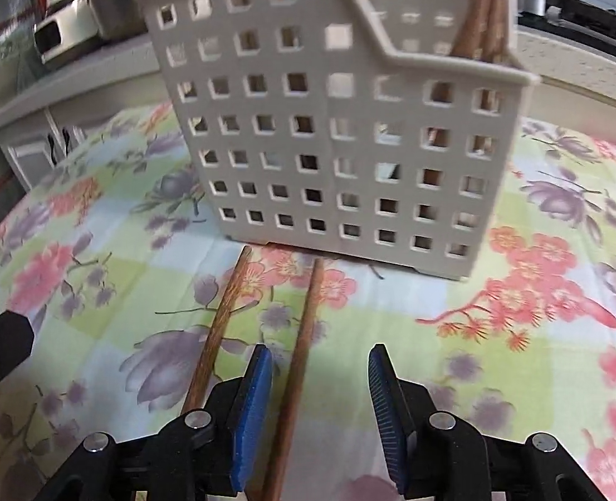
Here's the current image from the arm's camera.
**Relative to the camera, is the spot at pixel 250,412 nearer than the spot at pixel 381,359? Write 1 for yes and 0 for no.**
1

**Which is nearer in depth, the spot at pixel 318,193 or the spot at pixel 274,24?**
spot at pixel 274,24

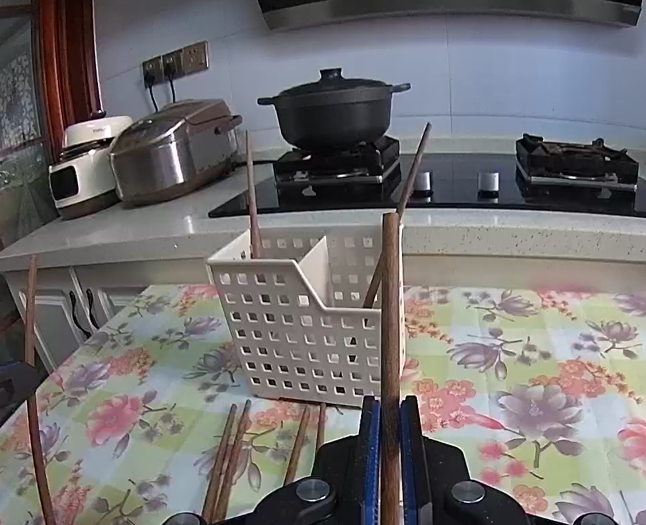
**Which is nearer in depth, the spot at pixel 245,281 or the spot at pixel 81,76?**
spot at pixel 245,281

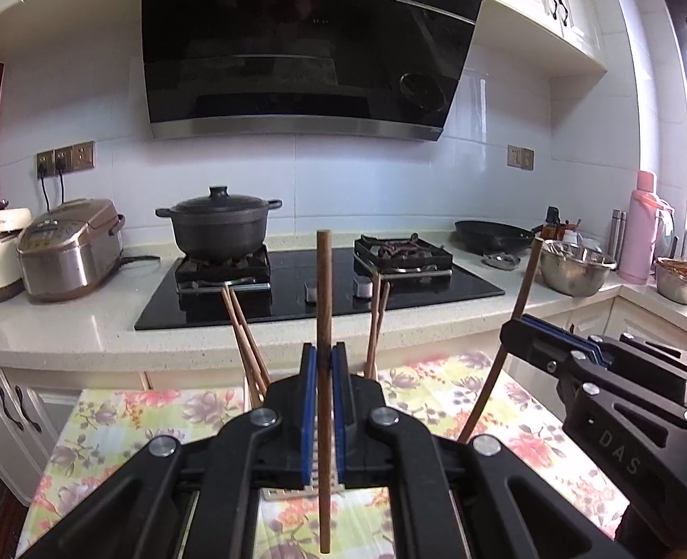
**Which is nearer in depth, the spot at pixel 230,444 or the spot at pixel 367,310?**
spot at pixel 230,444

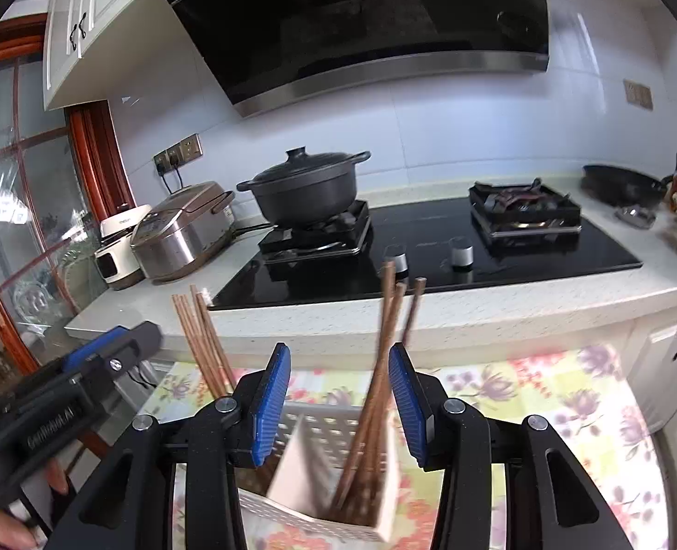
**Which is nearer in depth, the spot at pixel 309,464 or the spot at pixel 494,304?**
spot at pixel 309,464

